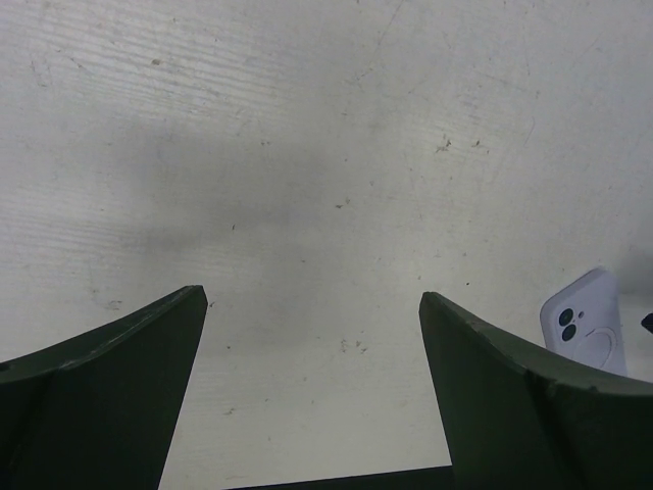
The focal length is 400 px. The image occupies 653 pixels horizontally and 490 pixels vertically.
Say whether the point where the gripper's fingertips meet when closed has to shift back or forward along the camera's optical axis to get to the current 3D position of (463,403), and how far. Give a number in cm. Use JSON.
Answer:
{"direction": "back", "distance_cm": 4.7}

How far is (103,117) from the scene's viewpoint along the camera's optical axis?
195 mm

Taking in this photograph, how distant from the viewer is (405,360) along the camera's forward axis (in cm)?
30.4

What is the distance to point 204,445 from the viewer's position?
0.877 ft

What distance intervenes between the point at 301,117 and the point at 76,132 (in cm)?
11.4

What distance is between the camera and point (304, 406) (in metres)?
0.285

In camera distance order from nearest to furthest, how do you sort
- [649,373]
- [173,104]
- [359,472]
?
1. [173,104]
2. [359,472]
3. [649,373]

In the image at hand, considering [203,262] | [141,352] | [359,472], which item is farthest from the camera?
[359,472]

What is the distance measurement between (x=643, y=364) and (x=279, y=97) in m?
0.458

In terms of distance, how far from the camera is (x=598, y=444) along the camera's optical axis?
0.056 metres

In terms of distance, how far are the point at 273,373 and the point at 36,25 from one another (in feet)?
0.738

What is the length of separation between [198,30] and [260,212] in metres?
0.098

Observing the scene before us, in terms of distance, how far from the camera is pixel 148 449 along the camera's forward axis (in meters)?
0.105

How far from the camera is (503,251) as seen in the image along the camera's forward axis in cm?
30.6

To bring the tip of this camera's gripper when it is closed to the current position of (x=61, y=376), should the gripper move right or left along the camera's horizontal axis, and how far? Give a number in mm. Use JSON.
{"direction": "left", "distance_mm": 41}

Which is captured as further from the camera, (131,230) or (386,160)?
(386,160)

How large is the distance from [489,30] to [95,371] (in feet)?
0.912

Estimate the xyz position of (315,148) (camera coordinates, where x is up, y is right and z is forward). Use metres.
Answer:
(0.059, -0.005, 0.234)

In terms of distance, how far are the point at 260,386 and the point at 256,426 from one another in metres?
0.032

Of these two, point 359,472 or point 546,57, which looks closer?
point 546,57

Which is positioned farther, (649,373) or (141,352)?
(649,373)

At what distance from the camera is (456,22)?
241 millimetres

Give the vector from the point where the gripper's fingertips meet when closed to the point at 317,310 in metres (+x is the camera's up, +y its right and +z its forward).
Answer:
(-0.023, 0.001, 0.117)

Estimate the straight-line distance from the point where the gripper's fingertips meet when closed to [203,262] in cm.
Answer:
10.5

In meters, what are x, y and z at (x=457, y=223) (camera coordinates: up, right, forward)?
(0.019, 0.094, 0.284)

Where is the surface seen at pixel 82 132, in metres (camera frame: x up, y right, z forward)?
(0.057, -0.118, 0.193)

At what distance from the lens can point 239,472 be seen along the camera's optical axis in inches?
11.13
